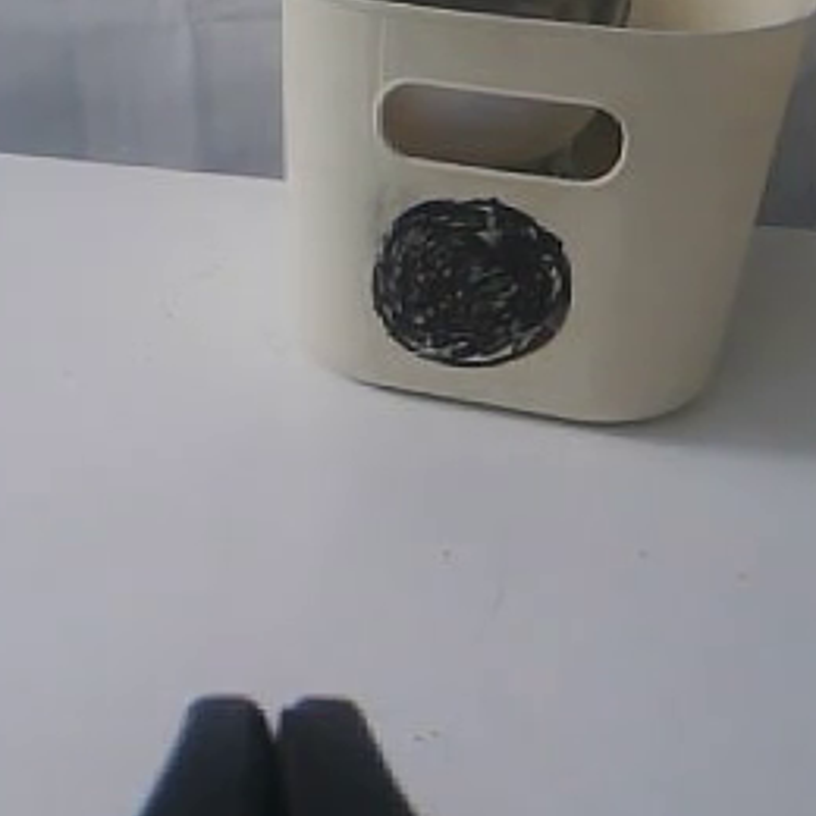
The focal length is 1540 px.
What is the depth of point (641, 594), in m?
0.495
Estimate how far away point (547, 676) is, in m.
0.456
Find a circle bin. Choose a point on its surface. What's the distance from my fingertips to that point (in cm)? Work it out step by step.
Where the fingertips would meet: pixel (273, 809), depth ≈ 12.0 cm
Circle bin: pixel (547, 186), depth ≈ 55.0 cm
Forward = object depth - fingertip depth = 55.0 - 12.0 = 43.0 cm
Right of the fingertips ≈ 10.4 cm
Down from the fingertips ≈ -10.7 cm
Straight-line distance = sqrt(forward^2 + right^2 + down^2) = sqrt(43.0^2 + 10.4^2 + (-10.7)^2) = 45.5 cm
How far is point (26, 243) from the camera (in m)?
0.738
